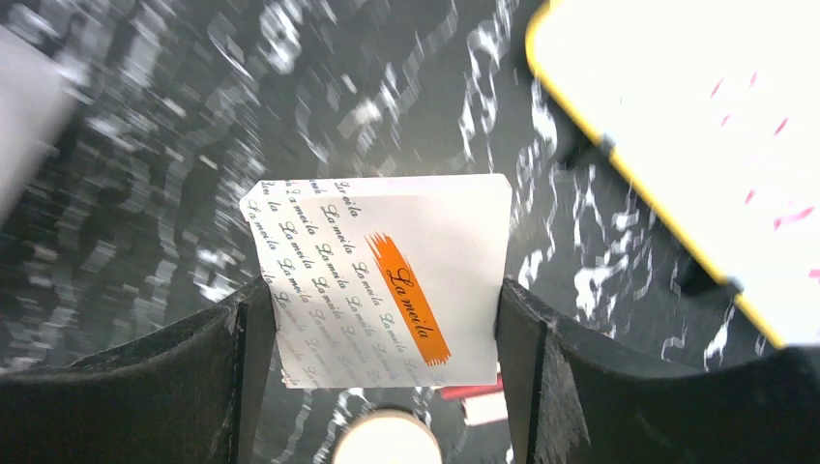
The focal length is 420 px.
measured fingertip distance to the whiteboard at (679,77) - 241 millimeters.
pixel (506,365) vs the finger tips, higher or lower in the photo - Lower.
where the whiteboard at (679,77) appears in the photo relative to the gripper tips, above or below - Above.
